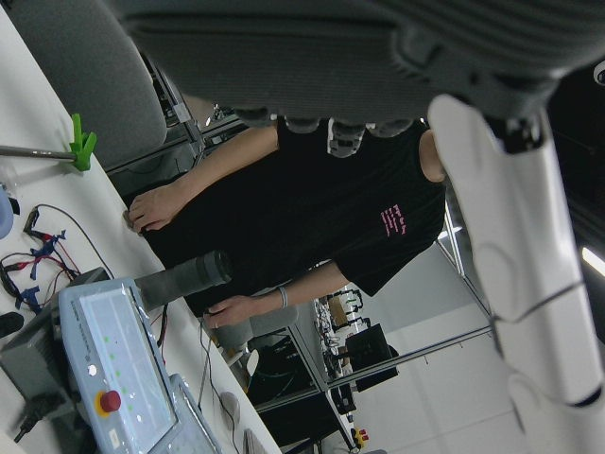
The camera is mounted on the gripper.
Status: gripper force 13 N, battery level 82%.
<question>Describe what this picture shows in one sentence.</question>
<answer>A person in a dark T-shirt stands with both hands on a white table holding cables, a green clip and a device with a screen and a red button, with part of a robot in the foreground.</answer>
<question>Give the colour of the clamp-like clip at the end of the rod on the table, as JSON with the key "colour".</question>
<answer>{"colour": "green"}</answer>
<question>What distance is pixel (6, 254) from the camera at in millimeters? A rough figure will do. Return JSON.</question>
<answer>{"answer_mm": 666}</answer>
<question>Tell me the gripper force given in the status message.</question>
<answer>13 N</answer>
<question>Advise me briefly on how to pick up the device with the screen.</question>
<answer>Grip its edges, avoiding the button and screen.</answer>
